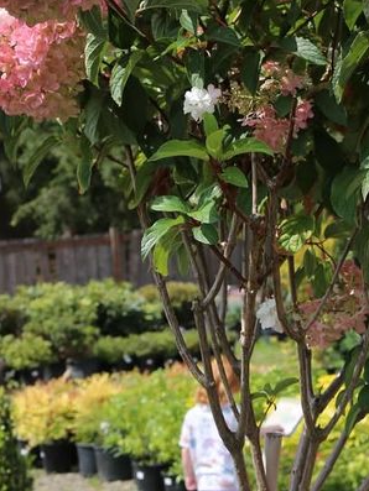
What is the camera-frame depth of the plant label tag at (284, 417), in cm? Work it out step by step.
Edge pixels: (265, 418), (303, 418)
Actual size parallel to the image plane ≈ 8.3 cm
Size in pixels = 303 − 265 = 38 px
Focal length ≈ 1410 px
Distance = focal length × actual size / size in pixels = 1410 × 8.3 / 38 = 308.0 cm
